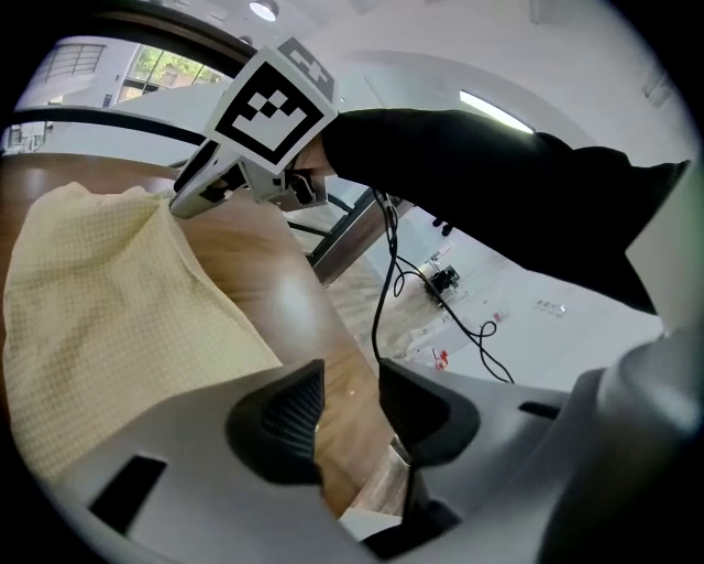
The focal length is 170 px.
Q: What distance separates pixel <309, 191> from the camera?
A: 180 millimeters
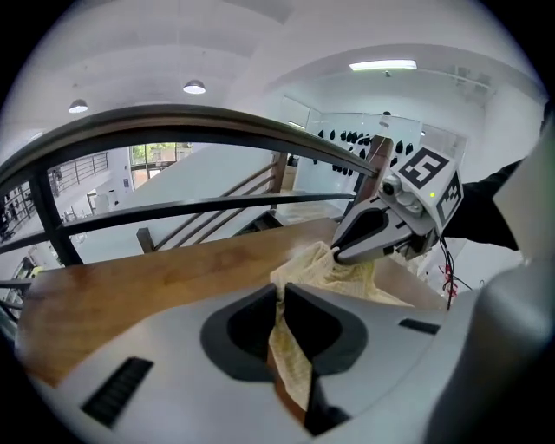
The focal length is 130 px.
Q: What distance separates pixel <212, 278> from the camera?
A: 210 millimeters
